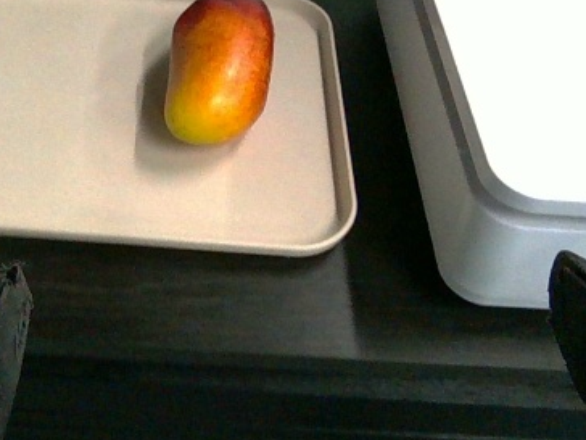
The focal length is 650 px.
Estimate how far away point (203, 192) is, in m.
0.35
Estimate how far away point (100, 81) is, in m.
0.41
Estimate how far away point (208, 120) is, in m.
0.35
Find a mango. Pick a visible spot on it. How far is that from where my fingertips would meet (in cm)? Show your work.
Where the fingertips would meet: at (285, 275), depth ~ 10.0 cm
Mango: at (221, 49), depth ~ 35.6 cm
Forward = object depth - fingertip depth = 35.6 - 10.0 = 25.6 cm
Right of the fingertips ~ -1.3 cm
Down from the fingertips ~ -6.7 cm
Distance = sqrt(forward**2 + right**2 + down**2) = sqrt(25.6**2 + (-1.3)**2 + (-6.7)**2) = 26.5 cm
